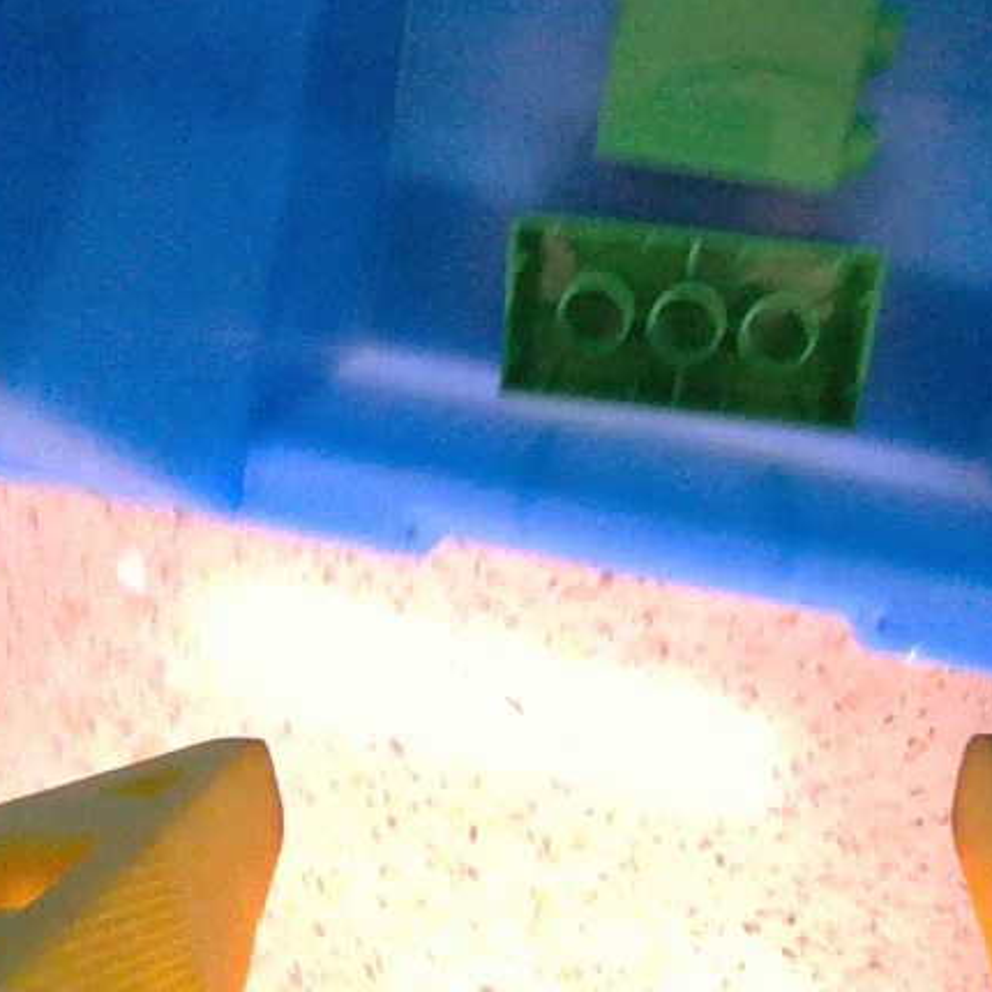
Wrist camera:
- Estimate the physical length of the green brick at (630, 312) from the picture. Give it in meters. Return JSON.
- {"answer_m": 0.063}
- Could you tell me whether the green brick at (630, 312) would fit into a gap 0.061 m wide? Return JSON.
- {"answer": true}
- Which is the closer of the two, the blue bin at (236, 132) or the green brick at (630, 312)? Return JSON.
- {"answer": "blue bin"}
